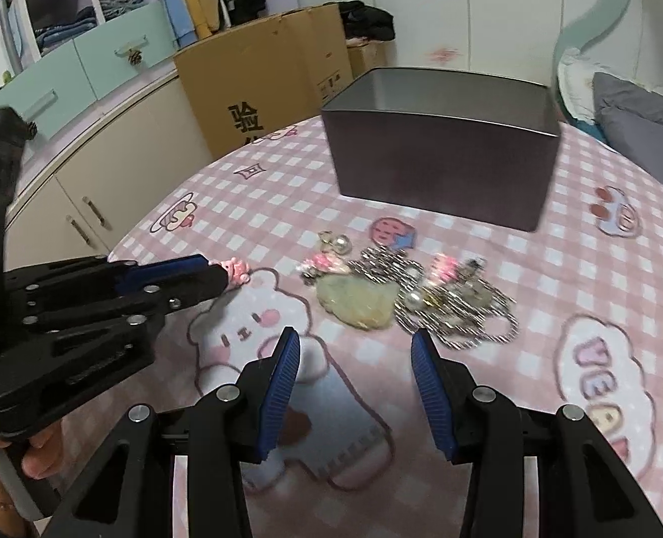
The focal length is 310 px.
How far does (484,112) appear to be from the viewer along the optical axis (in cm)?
19.7

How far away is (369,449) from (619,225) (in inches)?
8.40

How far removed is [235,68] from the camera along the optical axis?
0.675 meters

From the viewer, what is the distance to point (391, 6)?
911 millimetres

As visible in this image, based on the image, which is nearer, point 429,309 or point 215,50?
point 429,309

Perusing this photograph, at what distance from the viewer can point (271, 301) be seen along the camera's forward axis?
170 mm

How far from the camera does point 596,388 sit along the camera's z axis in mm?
96

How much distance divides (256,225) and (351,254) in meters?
0.077

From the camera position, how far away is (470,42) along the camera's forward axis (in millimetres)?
919

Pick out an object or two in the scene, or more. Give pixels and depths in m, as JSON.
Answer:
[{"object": "bedsheet", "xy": [580, 253], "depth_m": 0.141}, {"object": "dark box", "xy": [442, 157], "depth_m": 0.155}]

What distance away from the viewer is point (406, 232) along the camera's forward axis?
0.596 ft

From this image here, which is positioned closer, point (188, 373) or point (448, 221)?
point (188, 373)

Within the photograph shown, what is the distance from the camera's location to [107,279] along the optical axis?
5.18 inches

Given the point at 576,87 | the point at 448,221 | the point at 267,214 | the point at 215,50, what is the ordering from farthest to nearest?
the point at 576,87
the point at 215,50
the point at 267,214
the point at 448,221

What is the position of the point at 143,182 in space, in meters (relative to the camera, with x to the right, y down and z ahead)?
(-0.571, -0.251, 0.788)

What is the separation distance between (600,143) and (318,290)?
306mm

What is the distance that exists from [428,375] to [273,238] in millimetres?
141

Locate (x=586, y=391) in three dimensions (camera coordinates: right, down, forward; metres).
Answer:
(0.114, 0.057, 0.097)
